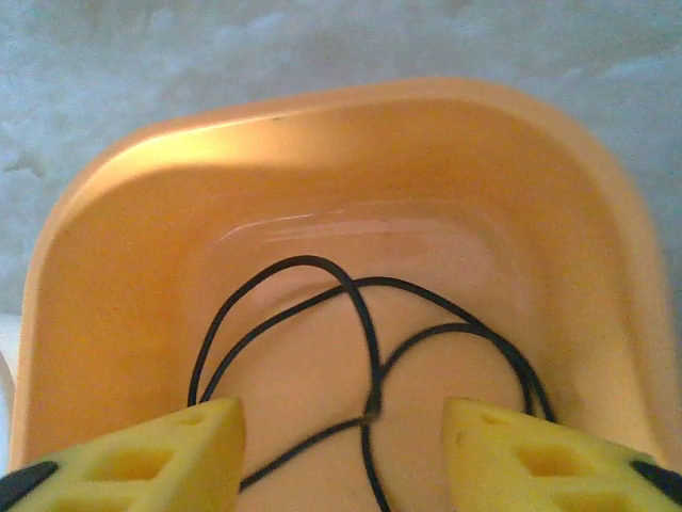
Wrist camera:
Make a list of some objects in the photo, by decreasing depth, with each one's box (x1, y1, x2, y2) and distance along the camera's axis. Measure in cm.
1. white object: [0, 314, 20, 474], 19.7 cm
2. black cable: [240, 416, 371, 492], 15.6 cm
3. orange plastic bin: [12, 79, 682, 511], 14.4 cm

